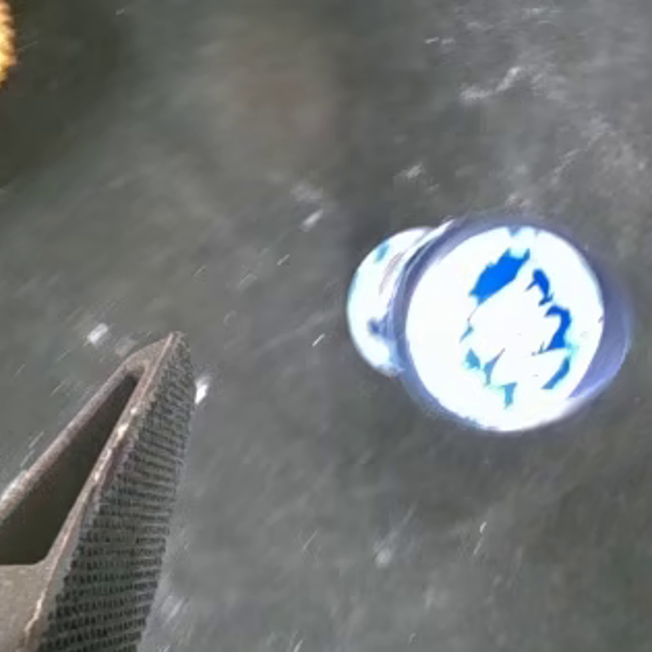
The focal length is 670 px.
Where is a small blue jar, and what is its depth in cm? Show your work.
Position in the image: (487, 313)
Opposite edges: (415, 395), (568, 236)
Size in the image = √((568 − 415)² + (395 − 236)²) = 221 px
Real size ≈ 4.9 cm
Depth = focal length × real size / size in the image = 670 × 4.9 / 221 = 14.9 cm
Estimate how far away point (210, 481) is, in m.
0.22
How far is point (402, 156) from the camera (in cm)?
21.9
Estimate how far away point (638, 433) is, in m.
0.25
